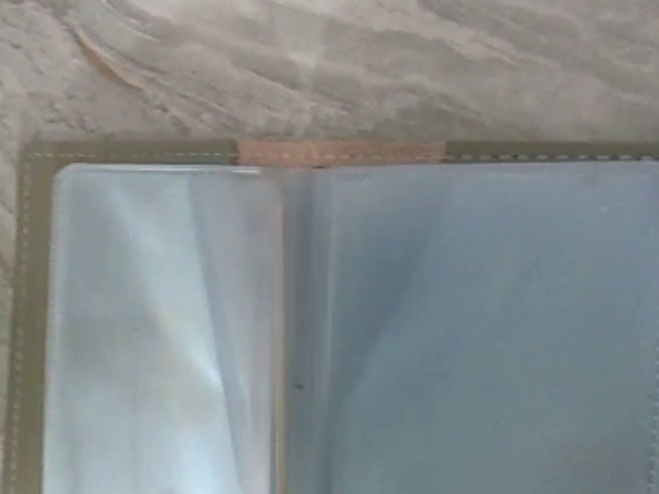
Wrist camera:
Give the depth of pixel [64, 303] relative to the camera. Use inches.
Roughly 6.8 in.

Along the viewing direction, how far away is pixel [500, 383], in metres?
0.130 m or so.

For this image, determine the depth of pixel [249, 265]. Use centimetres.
Looks like 14.9 cm.

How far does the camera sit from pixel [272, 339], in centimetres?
It's 14.7 cm away.

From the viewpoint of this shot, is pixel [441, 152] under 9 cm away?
Nope.

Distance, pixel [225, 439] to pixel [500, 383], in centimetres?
Straight line: 5.8 cm.

